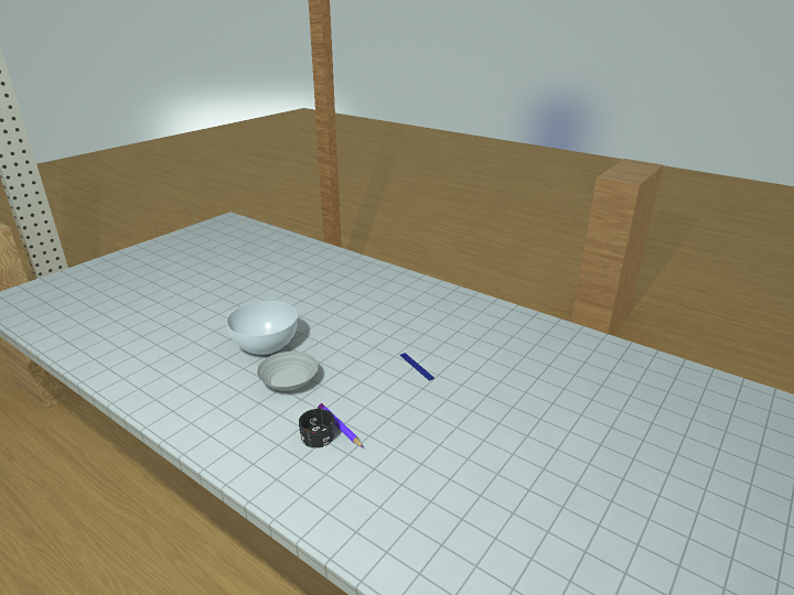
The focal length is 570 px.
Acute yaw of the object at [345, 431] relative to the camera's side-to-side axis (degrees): 52
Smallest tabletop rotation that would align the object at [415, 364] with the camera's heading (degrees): 33
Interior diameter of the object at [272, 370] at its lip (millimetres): 110
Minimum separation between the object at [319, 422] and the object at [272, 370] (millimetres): 81
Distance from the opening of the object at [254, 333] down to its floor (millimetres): 65
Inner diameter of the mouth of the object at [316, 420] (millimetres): 52
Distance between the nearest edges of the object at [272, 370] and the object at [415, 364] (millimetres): 173
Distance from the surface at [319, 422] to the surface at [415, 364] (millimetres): 243
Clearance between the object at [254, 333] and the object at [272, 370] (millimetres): 18
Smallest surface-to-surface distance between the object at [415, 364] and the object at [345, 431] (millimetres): 198
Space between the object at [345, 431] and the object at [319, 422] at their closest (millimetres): 7
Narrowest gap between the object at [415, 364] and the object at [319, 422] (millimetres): 216
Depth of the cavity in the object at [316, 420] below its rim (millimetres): 31
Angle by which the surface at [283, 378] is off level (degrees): 0
